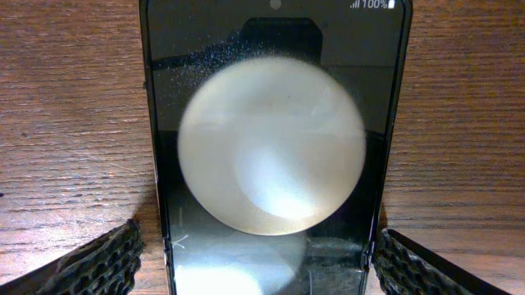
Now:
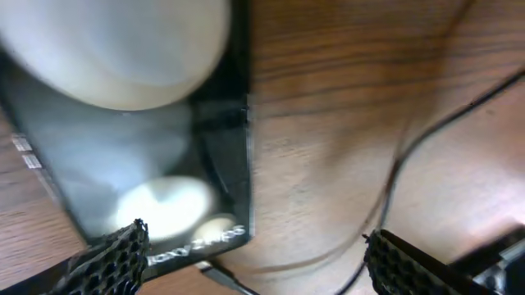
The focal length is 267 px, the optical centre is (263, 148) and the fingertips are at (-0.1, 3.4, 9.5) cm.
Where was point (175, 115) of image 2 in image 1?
[289, 246]
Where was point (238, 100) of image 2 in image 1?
[358, 244]
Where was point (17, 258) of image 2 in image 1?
out of view
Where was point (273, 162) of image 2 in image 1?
out of view
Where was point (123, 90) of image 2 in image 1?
[251, 216]
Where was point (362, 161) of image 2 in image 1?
out of view
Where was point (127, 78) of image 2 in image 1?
[258, 206]
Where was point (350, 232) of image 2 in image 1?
out of view
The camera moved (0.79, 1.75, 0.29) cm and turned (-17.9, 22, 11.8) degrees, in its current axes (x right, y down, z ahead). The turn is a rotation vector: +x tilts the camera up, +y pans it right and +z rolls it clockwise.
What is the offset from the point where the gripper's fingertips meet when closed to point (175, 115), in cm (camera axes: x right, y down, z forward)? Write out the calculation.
Match in image 1: (289, 246)
Lens distortion: small
With the camera's turn undone = (289, 246) rotated by (17.9, -22, -11.8) degrees = (196, 163)
Parallax in y = 163 - 115 = 48 px
Pixels from centre = 163 - 148 = 15 px
Depth = (focal length * move down - pixels from centre * move ahead) / parallax = (267 * 1.75 - 15 * 0.29) / 48 = (467.25 - 4.35) / 48 = 462.9 / 48 = 9.6 cm
Right of the camera = (x - centre x) * depth / focal length = (175 - 263) * 9.6 / 267 = -3.2 cm
Down from the camera = (y - centre y) * depth / focal length = (115 - 148) * 9.6 / 267 = -1.2 cm
Offset = (right, down, depth) - fingertips = (-3.2, -1.2, 9.6) - (-0.1, 3.4, 9.5) = (-3.1, -4.6, 0.1) cm
Would closing now pinch that exact spot? no
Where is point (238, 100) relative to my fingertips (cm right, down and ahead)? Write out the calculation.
Match in image 1: (358, 244)
Lens distortion: small
With the camera's turn undone = (358, 244) rotated by (17.9, -22, -11.8) degrees = (257, 144)
Parallax in y = 144 - 100 = 44 px
Pixels from centre = 144 - 148 = -4 px
Depth = (focal length * move down - pixels from centre * move ahead) / parallax = (267 * 1.75 - (-4) * 0.29) / 44 = (467.25 - (-1.16)) / 44 = 468.41 / 44 = 10.6 cm
Right of the camera = (x - centre x) * depth / focal length = (238 - 263) * 10.6 / 267 = -1.0 cm
Down from the camera = (y - centre y) * depth / focal length = (100 - 148) * 10.6 / 267 = -1.9 cm
Offset = (right, down, depth) - fingertips = (-1.0, -1.9, 10.6) - (-0.1, 3.4, 9.5) = (-0.9, -5.3, 1.1) cm
Would closing now pinch that exact spot? no
